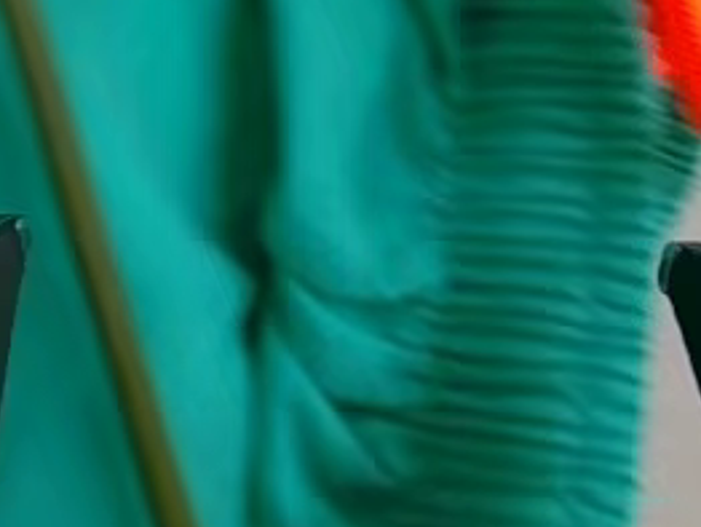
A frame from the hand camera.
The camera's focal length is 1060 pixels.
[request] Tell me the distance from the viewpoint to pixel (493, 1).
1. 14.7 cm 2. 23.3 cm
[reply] 1.
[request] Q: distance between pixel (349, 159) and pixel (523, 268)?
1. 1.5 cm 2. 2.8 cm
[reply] 2.
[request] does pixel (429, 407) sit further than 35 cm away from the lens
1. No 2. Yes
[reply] 1.
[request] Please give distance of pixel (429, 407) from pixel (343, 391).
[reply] 1.2 cm
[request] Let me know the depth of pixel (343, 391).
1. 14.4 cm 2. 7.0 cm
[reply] 1.
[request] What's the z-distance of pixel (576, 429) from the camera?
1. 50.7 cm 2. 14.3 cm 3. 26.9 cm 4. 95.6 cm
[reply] 2.
